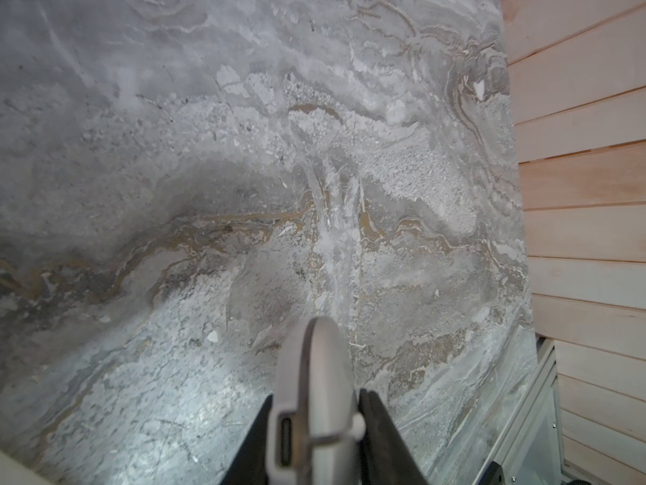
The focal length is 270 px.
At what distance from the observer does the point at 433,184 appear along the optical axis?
0.24 meters

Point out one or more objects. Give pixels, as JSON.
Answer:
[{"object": "silver-grey mouse", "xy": [313, 369]}]

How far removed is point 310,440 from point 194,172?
0.12 meters

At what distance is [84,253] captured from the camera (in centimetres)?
10.8

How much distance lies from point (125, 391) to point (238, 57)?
15.7cm

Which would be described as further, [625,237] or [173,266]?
[625,237]

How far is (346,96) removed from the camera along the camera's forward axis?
17.9cm

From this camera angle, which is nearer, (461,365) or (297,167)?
(297,167)

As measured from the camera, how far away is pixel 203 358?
138 millimetres

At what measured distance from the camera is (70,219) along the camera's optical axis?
10.5cm

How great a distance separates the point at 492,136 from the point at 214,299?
0.31 m

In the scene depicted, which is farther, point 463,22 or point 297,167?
point 463,22

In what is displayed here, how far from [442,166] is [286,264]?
0.17 meters

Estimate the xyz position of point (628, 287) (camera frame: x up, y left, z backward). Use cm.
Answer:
(-5.6, -41.1, -36.7)

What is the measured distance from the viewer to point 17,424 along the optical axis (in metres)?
0.10

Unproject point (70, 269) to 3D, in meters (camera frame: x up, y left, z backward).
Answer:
(-0.010, 0.100, -0.106)

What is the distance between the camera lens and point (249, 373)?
0.15 m

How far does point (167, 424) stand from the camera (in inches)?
5.09
